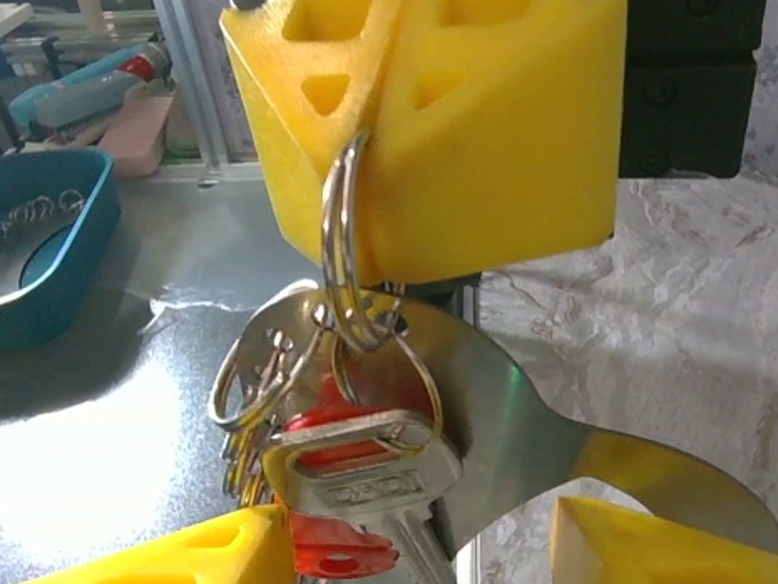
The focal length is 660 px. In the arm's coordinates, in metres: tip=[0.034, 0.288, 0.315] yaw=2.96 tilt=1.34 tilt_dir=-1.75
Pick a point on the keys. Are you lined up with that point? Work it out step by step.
Keys: at (363, 469)
Spot straight below the gripper: below the image
Offset right in the image: about -0.010 m
Offset up in the image: about 0.017 m
Image right, in the arm's axes = (cos(yaw), sin(yaw)) = (cos(2.96), sin(2.96)) = (-0.984, 0.181)
Image up, in the arm's axes = (-sin(yaw), cos(yaw)) = (-0.181, -0.984)
Move = offset right * image right + offset up * image up = -0.010 * (-0.984, 0.181) + 0.017 * (-0.181, -0.984) = (0.007, -0.019) m
Goal = tip + move = (0.034, 0.288) + (0.007, -0.019) = (0.041, 0.269) m
Length of the move = sqrt(0.007^2 + (-0.019)^2) = 0.02025 m
Lined up (within 0.02 m)? 0.02025 >= 0.02, so no
